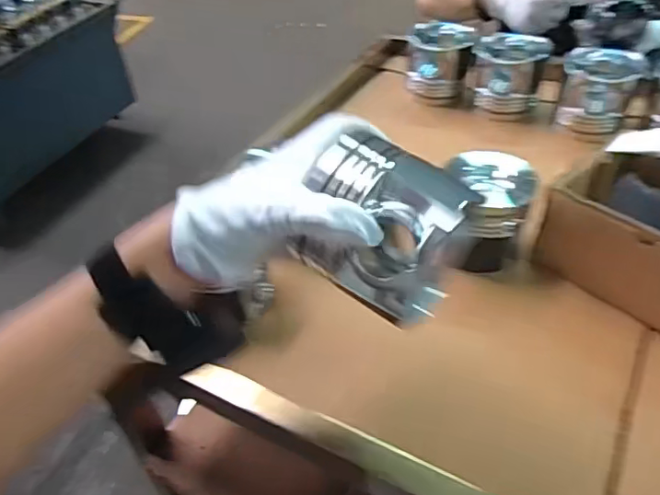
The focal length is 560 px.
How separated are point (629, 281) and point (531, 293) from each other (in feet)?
0.280

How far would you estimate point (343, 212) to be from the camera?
0.971 feet

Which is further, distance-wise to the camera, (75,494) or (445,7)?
(75,494)

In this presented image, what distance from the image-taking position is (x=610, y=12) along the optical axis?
3.173ft

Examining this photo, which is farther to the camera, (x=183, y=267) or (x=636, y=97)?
(x=636, y=97)

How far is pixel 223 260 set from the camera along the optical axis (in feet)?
1.063

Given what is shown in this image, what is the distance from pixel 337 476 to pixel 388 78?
63.0cm

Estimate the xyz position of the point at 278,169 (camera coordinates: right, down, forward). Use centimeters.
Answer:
(-3.2, -4.6, 34.2)

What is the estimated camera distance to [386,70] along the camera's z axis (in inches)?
37.17

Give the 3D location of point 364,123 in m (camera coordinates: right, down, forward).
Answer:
(0.022, -0.079, 0.368)

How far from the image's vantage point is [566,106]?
753 millimetres

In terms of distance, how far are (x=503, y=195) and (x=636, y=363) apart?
0.194 metres

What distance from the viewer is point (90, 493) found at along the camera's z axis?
4.875 feet

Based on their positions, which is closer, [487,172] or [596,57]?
[487,172]

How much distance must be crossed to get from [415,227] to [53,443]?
55.76 inches

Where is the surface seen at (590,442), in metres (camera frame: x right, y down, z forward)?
(0.214, 0.161, 0.455)

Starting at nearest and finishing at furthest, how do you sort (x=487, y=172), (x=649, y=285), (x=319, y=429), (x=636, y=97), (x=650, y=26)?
(x=319, y=429)
(x=649, y=285)
(x=487, y=172)
(x=636, y=97)
(x=650, y=26)

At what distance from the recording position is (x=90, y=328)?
1.136ft

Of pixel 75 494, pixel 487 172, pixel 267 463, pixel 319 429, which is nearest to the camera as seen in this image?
pixel 319 429

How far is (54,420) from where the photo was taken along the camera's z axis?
0.350 meters

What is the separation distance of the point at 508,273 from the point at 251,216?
0.356 m

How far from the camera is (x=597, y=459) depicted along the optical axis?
0.444 m

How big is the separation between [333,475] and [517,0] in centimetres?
86.8
